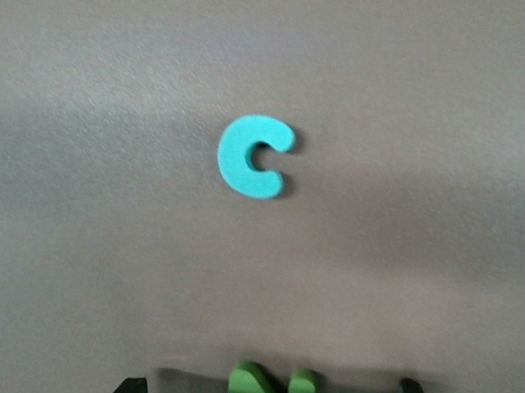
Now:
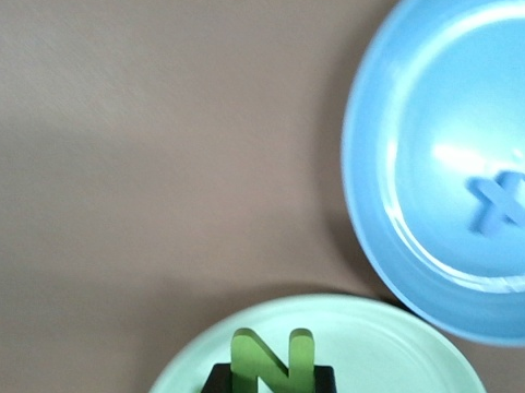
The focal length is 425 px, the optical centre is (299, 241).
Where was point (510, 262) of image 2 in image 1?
out of view
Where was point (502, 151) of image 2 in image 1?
out of view
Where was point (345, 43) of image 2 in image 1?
out of view
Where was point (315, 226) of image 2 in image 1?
out of view
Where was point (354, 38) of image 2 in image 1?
out of view
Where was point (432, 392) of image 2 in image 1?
out of view
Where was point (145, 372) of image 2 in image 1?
out of view
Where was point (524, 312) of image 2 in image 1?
out of view
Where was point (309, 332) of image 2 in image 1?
moved
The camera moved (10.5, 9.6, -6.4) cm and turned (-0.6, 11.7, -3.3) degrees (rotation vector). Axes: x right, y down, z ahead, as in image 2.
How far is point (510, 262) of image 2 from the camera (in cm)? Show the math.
Match in image 1: out of view, so can't triangulate
Depth ~ 23.3 cm
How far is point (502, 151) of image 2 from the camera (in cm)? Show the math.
Match in image 1: out of view, so can't triangulate
Depth ~ 22.2 cm
